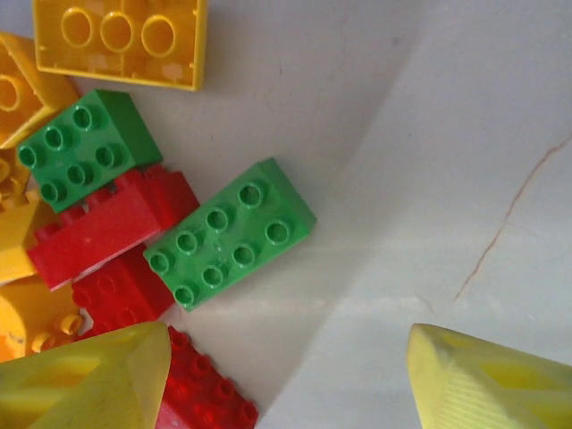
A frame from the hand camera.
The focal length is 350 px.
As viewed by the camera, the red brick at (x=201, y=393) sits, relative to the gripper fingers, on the left.
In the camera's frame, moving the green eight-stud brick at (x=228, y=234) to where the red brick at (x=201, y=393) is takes 17 mm left, 73 mm down and 27 mm forward.
